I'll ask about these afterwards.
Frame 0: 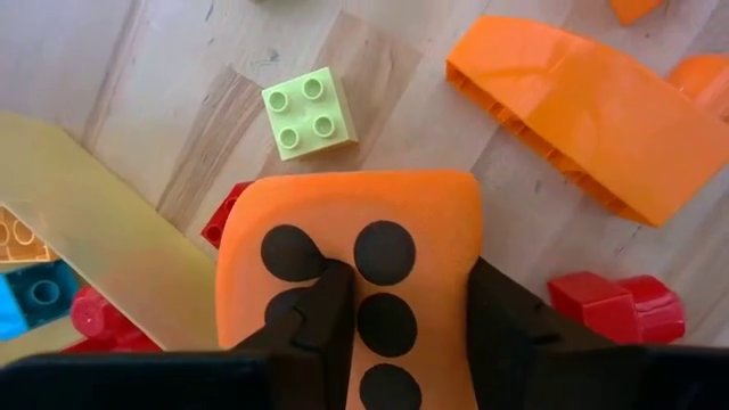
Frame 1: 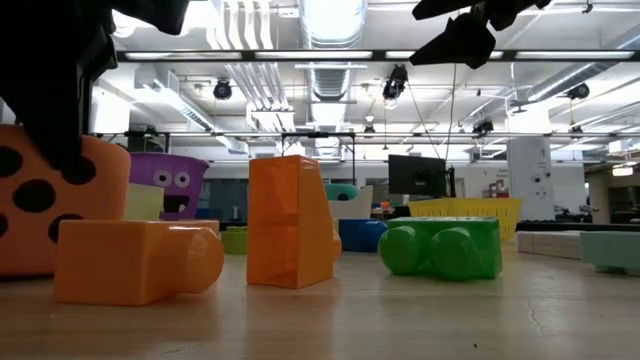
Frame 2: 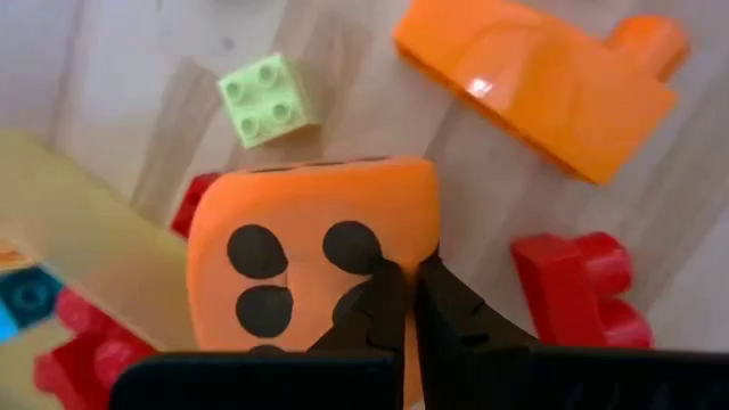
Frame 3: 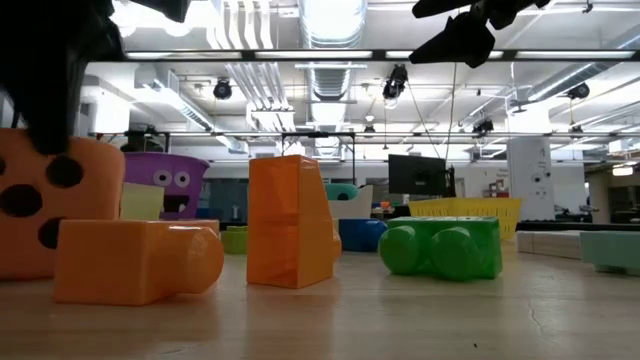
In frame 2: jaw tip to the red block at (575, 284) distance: 7 cm
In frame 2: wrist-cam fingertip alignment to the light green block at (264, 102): left by 5 cm / up by 4 cm
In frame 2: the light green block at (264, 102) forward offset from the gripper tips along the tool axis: 6 cm
